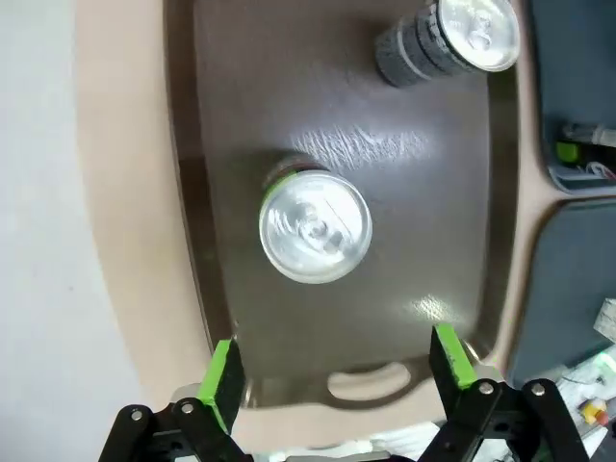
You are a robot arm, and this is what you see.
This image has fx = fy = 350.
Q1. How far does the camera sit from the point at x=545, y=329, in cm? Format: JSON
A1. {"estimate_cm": 37.2}

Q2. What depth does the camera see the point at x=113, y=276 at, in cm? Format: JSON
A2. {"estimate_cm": 27.6}

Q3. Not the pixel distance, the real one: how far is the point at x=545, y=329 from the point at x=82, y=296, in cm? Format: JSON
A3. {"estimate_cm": 53.6}

